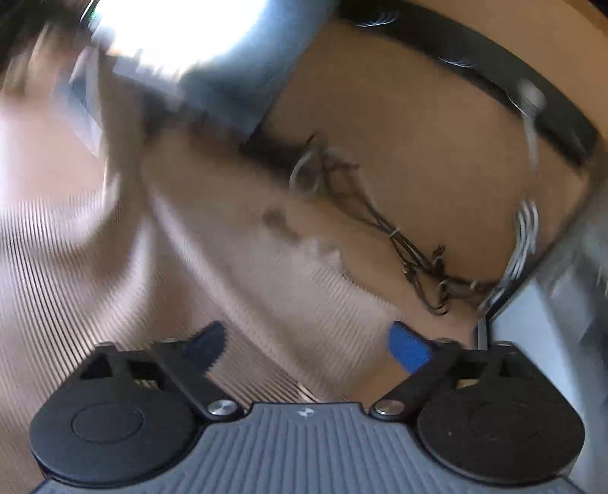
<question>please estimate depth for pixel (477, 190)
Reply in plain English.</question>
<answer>I'd estimate 35.6 cm.</answer>
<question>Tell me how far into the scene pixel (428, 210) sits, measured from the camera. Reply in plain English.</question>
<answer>Estimated at 40.4 cm.</answer>
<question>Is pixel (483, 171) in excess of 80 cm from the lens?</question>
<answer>no</answer>
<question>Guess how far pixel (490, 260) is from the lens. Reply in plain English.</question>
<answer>It's roughly 37.8 cm from the lens.</answer>
